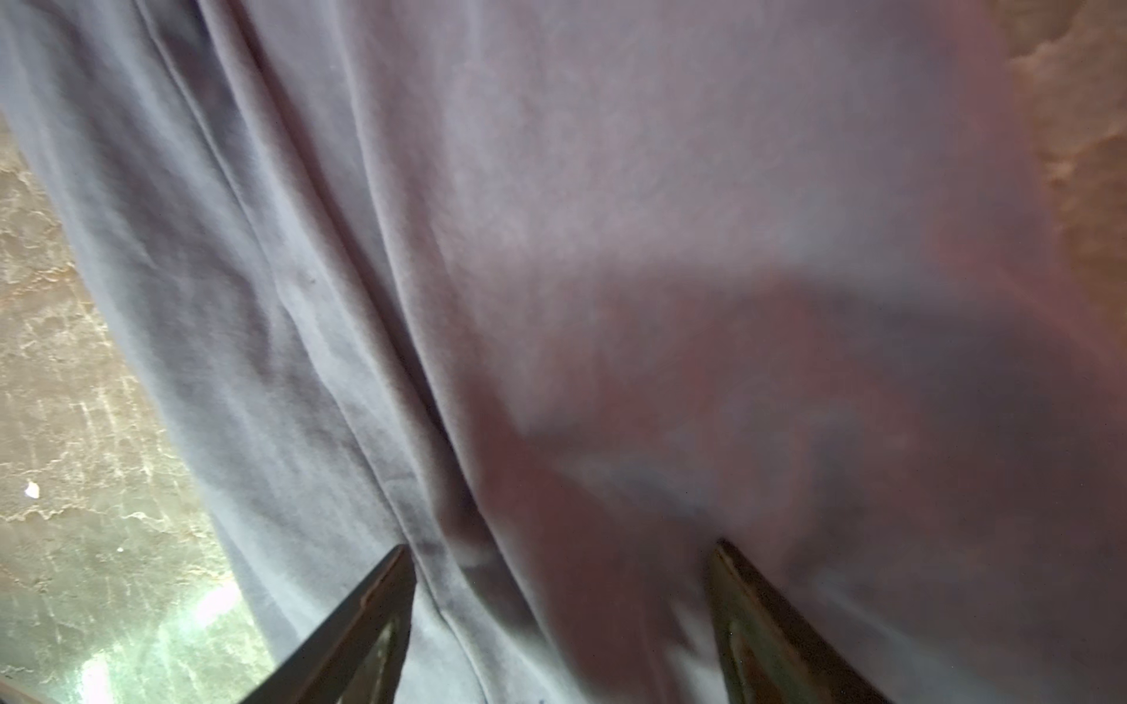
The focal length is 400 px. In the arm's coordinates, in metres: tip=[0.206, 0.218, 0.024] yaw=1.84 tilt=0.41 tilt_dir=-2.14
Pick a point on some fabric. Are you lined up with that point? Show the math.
Fabric: pixel (553, 291)
Going straight down, the gripper lands at: (560, 569)
Error right in the image ≈ -0.004 m
Error up in the image ≈ 0.062 m
Image right, in the arm's axes = (cos(yaw), sin(yaw)) = (cos(1.84), sin(1.84)) = (-0.266, 0.964)
Image up, in the arm's axes = (-sin(yaw), cos(yaw)) = (-0.964, -0.266)
Move = error right · image right + error up · image up = -0.004 · (-0.266, 0.964) + 0.062 · (-0.964, -0.266) = (-0.059, -0.020) m
New position = tip + move = (0.206, 0.218) + (-0.059, -0.020) = (0.147, 0.198) m
Distance to move = √((-0.059)² + (-0.020)²) = 0.062 m
Lined up (within 0.02 m)? 0.062 ≥ 0.02, so no
